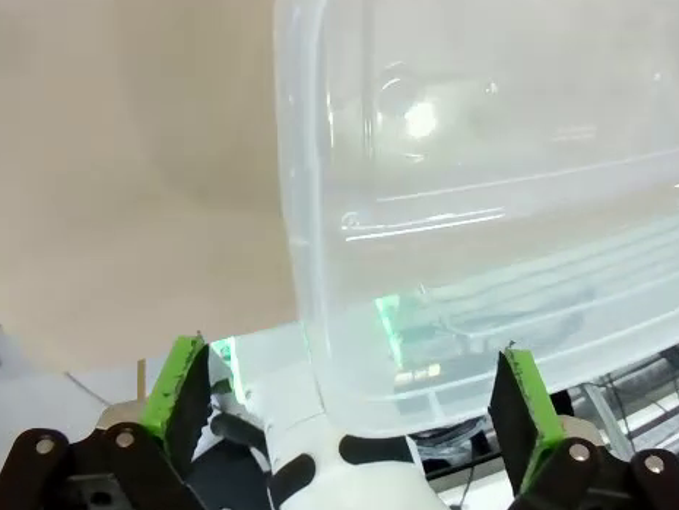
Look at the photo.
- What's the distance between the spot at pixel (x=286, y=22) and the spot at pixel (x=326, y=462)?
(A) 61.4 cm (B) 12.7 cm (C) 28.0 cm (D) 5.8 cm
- (C)
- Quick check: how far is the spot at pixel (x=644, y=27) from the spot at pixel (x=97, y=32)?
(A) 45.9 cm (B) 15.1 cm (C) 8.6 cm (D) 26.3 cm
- (D)
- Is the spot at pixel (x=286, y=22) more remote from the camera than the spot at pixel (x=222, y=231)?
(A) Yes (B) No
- (B)
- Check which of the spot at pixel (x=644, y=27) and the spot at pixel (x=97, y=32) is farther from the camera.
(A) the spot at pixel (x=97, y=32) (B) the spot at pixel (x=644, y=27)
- (B)
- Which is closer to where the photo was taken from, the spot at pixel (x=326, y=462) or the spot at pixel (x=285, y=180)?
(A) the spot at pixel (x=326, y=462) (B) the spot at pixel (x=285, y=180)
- (B)
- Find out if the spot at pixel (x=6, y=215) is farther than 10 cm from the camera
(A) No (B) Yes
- (B)
